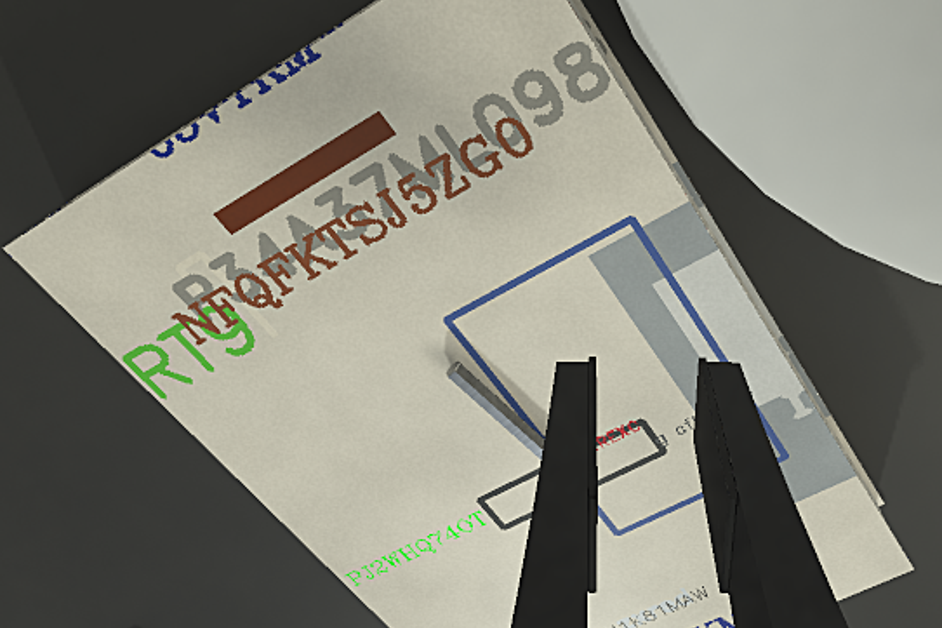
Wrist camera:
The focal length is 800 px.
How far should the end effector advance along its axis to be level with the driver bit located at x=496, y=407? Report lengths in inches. about 1.1 inches
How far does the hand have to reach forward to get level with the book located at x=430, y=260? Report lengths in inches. about 1.2 inches
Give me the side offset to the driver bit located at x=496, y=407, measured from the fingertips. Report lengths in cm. 3.1 centimeters left
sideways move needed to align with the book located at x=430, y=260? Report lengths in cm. 4.3 centimeters left
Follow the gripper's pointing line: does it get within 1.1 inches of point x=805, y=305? no
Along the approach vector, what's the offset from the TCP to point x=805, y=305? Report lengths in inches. about 2.2 inches
